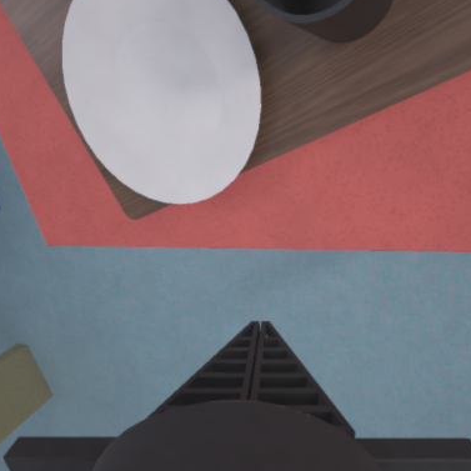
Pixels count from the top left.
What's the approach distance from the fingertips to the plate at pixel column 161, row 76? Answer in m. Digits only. 0.218
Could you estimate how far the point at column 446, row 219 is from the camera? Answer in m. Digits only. 0.281
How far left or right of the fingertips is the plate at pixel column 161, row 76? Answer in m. 0.095 left
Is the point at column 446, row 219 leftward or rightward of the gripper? right
